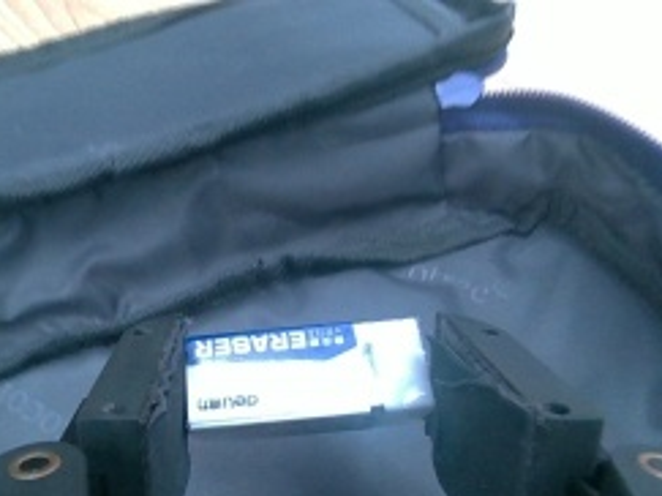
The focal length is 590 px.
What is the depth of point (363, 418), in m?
0.089
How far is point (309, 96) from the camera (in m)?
0.156
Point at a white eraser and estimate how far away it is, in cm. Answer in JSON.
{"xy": [309, 372], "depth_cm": 9.1}
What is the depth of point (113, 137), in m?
0.161
